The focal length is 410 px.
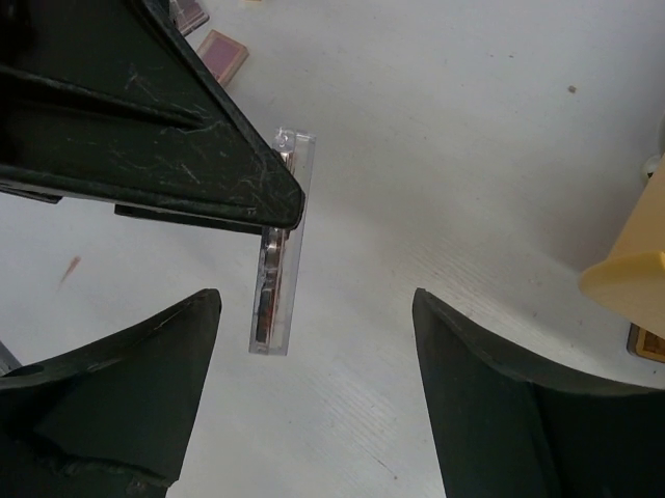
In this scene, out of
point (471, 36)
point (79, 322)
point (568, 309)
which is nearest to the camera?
point (568, 309)

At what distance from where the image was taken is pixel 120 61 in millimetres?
100

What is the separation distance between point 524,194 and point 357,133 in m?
0.146

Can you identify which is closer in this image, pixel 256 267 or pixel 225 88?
pixel 256 267

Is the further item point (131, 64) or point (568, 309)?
point (568, 309)

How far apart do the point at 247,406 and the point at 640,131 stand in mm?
373

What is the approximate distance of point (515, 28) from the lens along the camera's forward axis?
0.338 metres

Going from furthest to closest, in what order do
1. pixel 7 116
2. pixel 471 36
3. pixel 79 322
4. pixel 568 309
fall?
pixel 79 322, pixel 471 36, pixel 568 309, pixel 7 116

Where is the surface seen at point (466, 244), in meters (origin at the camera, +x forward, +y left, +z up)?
(0.317, -0.104, 0.008)

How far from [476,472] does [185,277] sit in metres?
0.329

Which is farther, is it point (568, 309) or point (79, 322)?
point (79, 322)

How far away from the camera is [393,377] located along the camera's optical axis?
0.313 meters

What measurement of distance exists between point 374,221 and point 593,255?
16.4 centimetres

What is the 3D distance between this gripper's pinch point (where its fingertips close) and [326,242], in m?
0.197

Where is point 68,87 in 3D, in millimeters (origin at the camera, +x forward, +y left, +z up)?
(94, 62, 39)

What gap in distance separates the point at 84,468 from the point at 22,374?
2.1 centimetres

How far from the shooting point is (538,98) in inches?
12.73

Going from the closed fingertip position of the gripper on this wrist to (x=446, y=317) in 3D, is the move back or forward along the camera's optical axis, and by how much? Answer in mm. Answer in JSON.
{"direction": "back", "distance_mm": 35}

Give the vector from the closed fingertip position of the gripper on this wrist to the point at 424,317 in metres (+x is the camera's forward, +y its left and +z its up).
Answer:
(-0.016, -0.036, -0.004)

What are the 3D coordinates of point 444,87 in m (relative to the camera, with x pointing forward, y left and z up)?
(0.344, -0.094, 0.142)

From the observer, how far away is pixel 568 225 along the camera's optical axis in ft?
0.990

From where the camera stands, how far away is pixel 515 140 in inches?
12.68

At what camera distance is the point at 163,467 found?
10.3cm

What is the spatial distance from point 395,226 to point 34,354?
0.369 m

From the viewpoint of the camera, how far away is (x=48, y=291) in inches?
15.89

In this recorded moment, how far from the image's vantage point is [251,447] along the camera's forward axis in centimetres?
32.8

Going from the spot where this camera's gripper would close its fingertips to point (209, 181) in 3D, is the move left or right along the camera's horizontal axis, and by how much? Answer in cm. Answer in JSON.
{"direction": "left", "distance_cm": 2.6}
